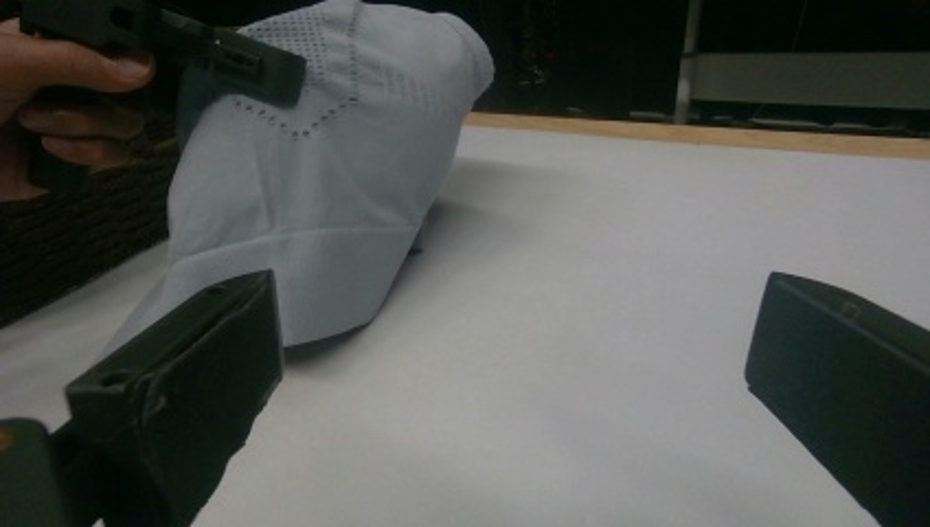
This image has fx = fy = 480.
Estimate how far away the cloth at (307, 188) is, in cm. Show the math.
Physical size: about 13.1 cm
Opposite edges: (184, 154), (422, 221)
Size in the image = sqrt((422 - 184)^2 + (221 - 154)^2) = 247 px
Distance = focal length * physical size / size in the image = 480 * 13.1 / 247 = 25.5 cm
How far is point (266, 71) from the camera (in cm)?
23.2
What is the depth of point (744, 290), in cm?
25.4
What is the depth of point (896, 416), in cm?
6.0
